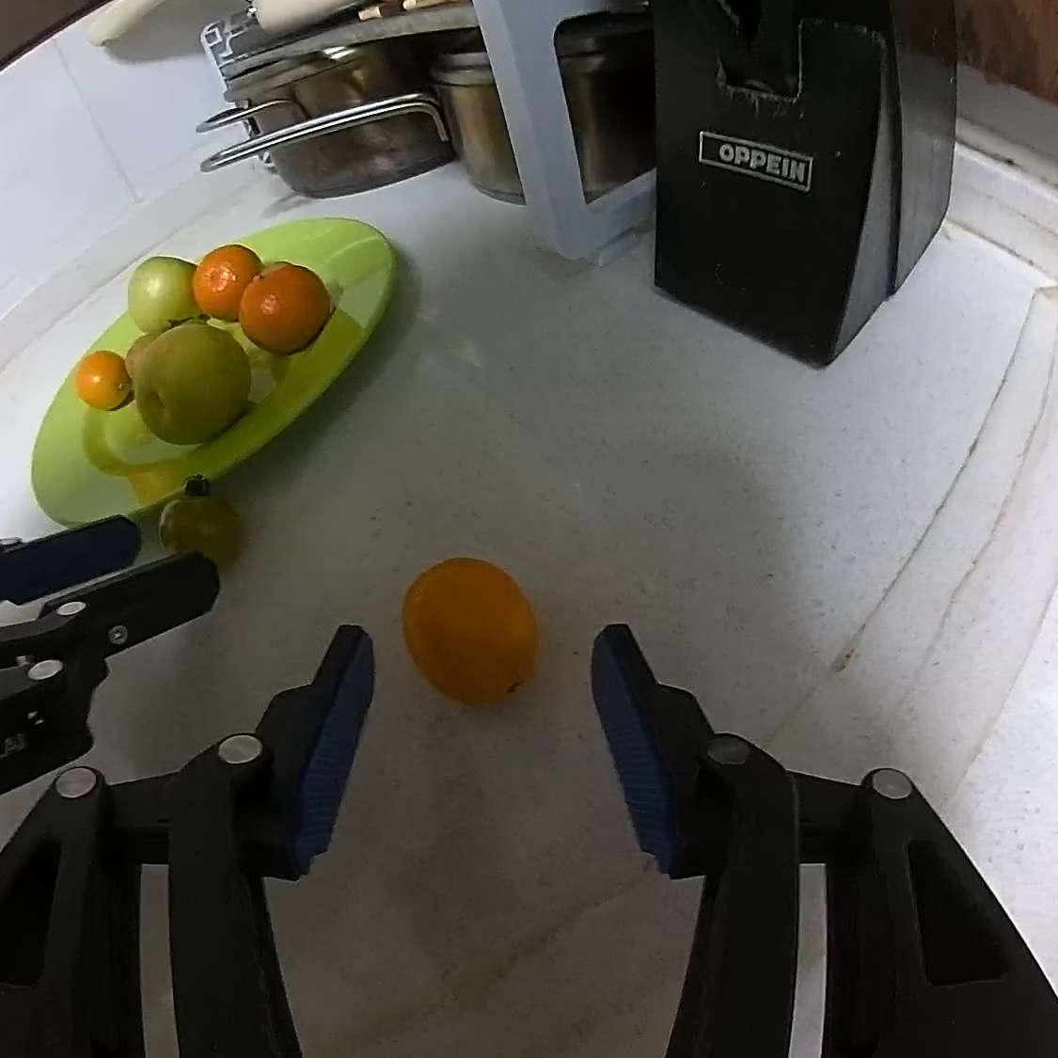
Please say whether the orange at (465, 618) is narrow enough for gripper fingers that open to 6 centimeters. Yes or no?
Yes
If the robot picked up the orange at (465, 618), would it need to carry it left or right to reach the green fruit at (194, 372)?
Left
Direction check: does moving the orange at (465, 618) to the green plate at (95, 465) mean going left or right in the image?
Left
